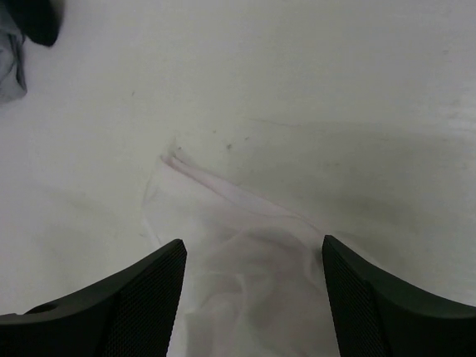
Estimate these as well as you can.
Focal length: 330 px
**Must the jaws be moved left so they line up with the grey garment at 10,39? (Y/N)**
Y

**After going 16 inches forward, am I still short of the grey garment at 10,39? (Y/N)**
N

